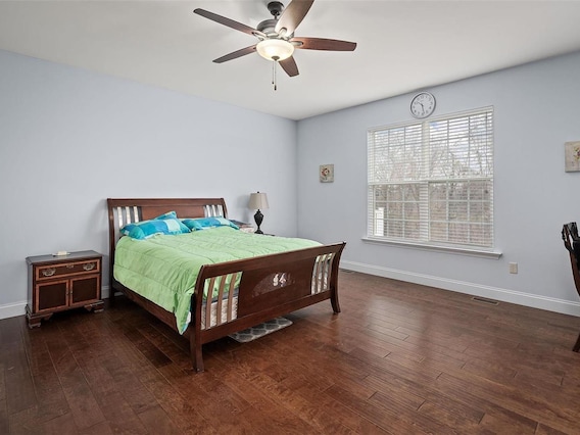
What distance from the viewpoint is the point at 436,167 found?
14.0 feet

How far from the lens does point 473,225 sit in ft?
13.0

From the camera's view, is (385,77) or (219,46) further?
(385,77)

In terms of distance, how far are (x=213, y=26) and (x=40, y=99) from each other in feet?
7.29

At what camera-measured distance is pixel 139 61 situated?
3.59 m

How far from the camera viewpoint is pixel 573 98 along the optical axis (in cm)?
315

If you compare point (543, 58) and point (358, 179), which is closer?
point (543, 58)

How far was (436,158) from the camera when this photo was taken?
4.27 m

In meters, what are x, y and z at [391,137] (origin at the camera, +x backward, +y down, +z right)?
(-4.79, -1.21, 1.53)

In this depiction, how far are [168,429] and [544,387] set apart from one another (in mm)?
2288

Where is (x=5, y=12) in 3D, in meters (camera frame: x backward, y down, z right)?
(-2.70, -1.65, -2.29)

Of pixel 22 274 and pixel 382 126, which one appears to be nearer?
pixel 22 274

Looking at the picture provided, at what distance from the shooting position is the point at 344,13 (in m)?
2.56

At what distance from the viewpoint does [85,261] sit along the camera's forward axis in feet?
11.4

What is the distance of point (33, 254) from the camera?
11.7 ft

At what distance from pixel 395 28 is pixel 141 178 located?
346 cm

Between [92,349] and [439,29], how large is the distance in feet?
13.1

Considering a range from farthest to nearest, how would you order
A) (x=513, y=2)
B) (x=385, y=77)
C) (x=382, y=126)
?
(x=382, y=126), (x=385, y=77), (x=513, y=2)

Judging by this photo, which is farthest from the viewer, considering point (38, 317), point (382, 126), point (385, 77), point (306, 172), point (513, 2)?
point (306, 172)

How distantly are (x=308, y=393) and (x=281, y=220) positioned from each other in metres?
4.13

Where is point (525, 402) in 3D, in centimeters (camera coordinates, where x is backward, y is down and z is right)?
(-187, 110, 140)

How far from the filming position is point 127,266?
3.48 meters

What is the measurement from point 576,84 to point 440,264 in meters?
2.43
